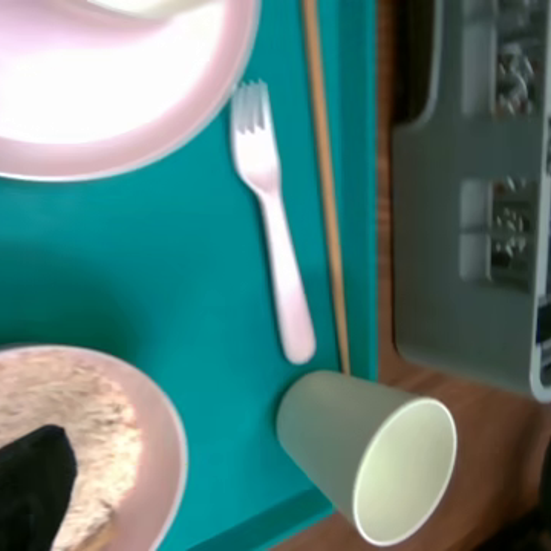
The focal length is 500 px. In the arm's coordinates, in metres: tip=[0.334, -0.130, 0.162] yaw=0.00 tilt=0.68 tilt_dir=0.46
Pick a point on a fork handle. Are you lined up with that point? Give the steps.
Fork handle: pixel (296, 323)
Where the gripper would land if it went straight down: (93, 296)
Gap right in the image ≈ 0.109 m
Gap up in the image ≈ -0.028 m
Image right, in the arm's axes = (cos(yaw), sin(yaw)) = (cos(0.00), sin(0.00)) = (1.000, 0.000)
Image up, in the arm's axes = (-sin(yaw), cos(yaw)) = (0.000, 1.000)
Move = gap right · image right + gap up · image up = 0.109 · (1.000, 0.000) + (-0.028) · (0.000, 1.000) = (0.109, -0.028) m
Target = tip + move = (0.334, -0.130) + (0.109, -0.028) = (0.443, -0.158) m
Length of the move = √(0.109² + (-0.028)²) = 0.113 m
Lined up (within 0.02 m)? 0.113 ≥ 0.02, so no
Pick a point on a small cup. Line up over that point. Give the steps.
Small cup: pixel (366, 435)
Where the gripper would land if it went straight down: (93, 296)
Gap right in the image ≈ 0.102 m
Gap up in the image ≈ -0.066 m
Image right, in the arm's axes = (cos(yaw), sin(yaw)) = (cos(0.00), sin(0.00)) = (1.000, 0.000)
Image up, in the arm's axes = (-sin(yaw), cos(yaw)) = (0.000, 1.000)
Move = gap right · image right + gap up · image up = 0.102 · (1.000, 0.000) + (-0.066) · (0.000, 1.000) = (0.102, -0.066) m
Target = tip + move = (0.334, -0.130) + (0.102, -0.066) = (0.436, -0.196) m
Length of the move = √(0.102² + (-0.066)²) = 0.121 m
Lined up to begin with (within 0.02 m)? 0.121 ≥ 0.02, so no
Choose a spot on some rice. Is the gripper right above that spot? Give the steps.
Rice: pixel (37, 387)
Where the gripper would land if it went straight down: (93, 296)
Gap right in the image ≈ -0.028 m
Gap up in the image ≈ -0.035 m
Image right, in the arm's axes = (cos(yaw), sin(yaw)) = (cos(0.00), sin(0.00)) = (1.000, 0.000)
Image up, in the arm's axes = (-sin(yaw), cos(yaw)) = (0.000, 1.000)
Move = gap right · image right + gap up · image up = -0.028 · (1.000, 0.000) + (-0.035) · (0.000, 1.000) = (-0.028, -0.035) m
Target = tip + move = (0.334, -0.130) + (-0.028, -0.035) = (0.306, -0.165) m
Length of the move = √((-0.028)² + (-0.035)²) = 0.045 m
Lined up (within 0.02 m)? 0.045 ≥ 0.02, so no
